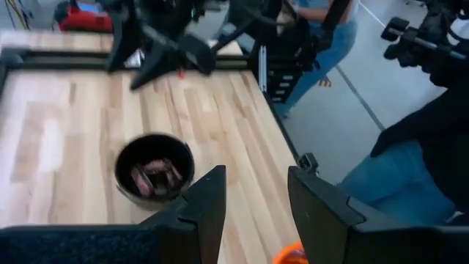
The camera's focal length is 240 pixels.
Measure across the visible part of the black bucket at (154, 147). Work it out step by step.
True size ≈ 15.1 cm
Edge pixels: (123, 193), (185, 144)
Size in the image = √((185 - 123)² + (193 - 144)²) = 79 px
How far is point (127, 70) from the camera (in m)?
0.740
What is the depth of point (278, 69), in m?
0.940
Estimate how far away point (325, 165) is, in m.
1.864
